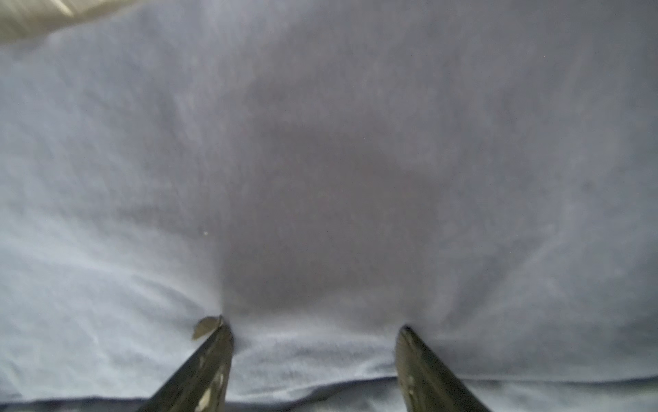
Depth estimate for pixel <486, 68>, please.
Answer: It's roughly 65 mm from the lens.
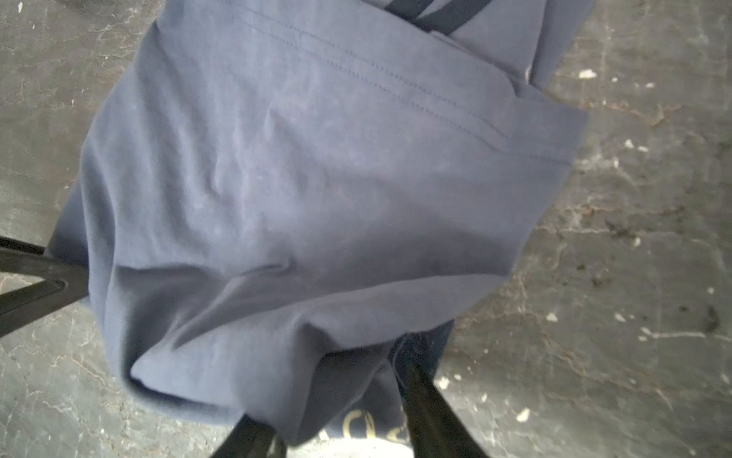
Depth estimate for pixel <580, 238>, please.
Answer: It's roughly 122 mm from the lens.
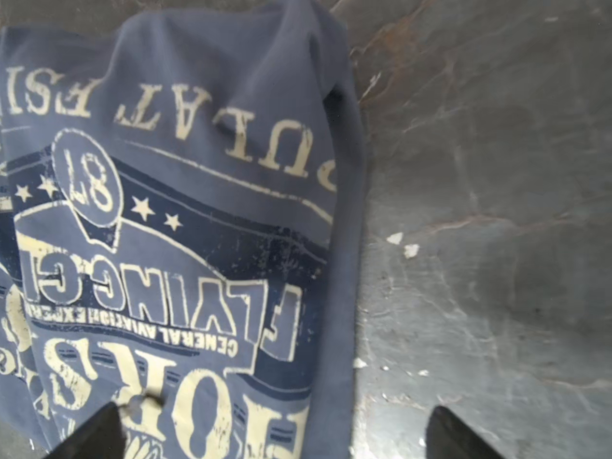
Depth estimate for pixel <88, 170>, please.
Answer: It's roughly 125 mm from the lens.
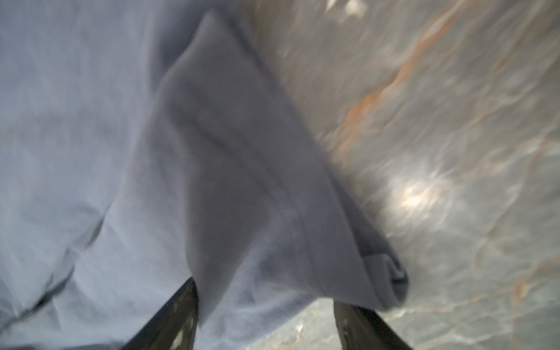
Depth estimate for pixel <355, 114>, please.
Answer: It's roughly 72 mm from the lens.
